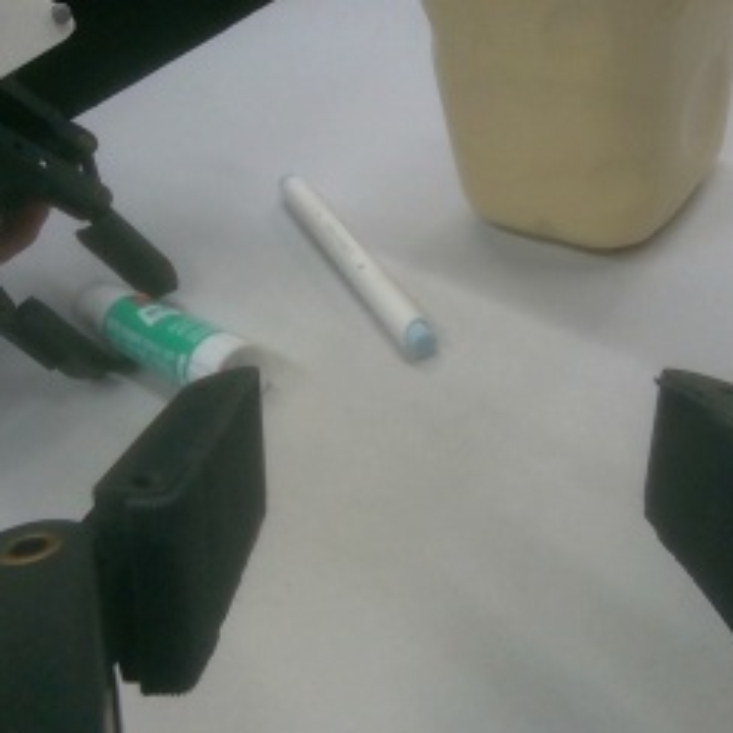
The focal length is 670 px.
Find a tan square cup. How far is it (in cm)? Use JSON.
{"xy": [581, 114], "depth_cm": 20.1}
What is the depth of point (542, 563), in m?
0.17
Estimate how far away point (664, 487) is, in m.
0.10
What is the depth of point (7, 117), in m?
0.25
